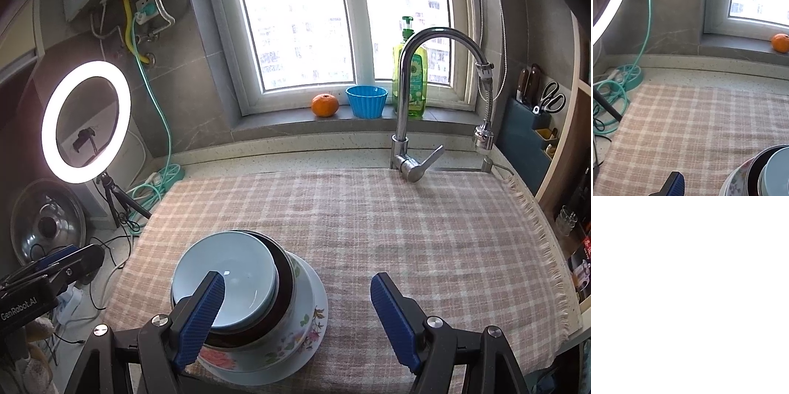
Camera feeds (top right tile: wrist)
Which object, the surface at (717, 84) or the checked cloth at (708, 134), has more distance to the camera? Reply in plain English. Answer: Seen from the camera, of the surface at (717, 84) and the checked cloth at (708, 134) the further one is the surface at (717, 84).
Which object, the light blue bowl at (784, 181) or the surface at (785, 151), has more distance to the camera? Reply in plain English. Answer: Seen from the camera, of the light blue bowl at (784, 181) and the surface at (785, 151) the further one is the surface at (785, 151).
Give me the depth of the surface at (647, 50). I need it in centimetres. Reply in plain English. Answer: In camera coordinates, the surface at (647, 50) has a depth of 66.6 centimetres.
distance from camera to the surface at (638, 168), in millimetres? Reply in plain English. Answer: Seen from the camera, the surface at (638, 168) lies at a depth of 350 millimetres.
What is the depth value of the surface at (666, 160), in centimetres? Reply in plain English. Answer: Looking through the camera, the surface at (666, 160) is about 36.2 centimetres away.
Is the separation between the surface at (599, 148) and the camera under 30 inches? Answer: Yes
